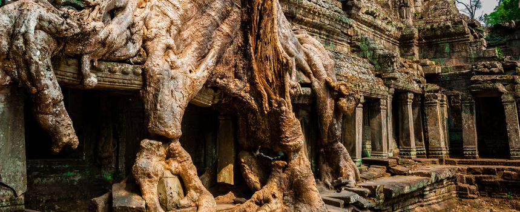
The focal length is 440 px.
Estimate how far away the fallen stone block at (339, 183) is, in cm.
765.8
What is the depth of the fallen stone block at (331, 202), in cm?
678.5
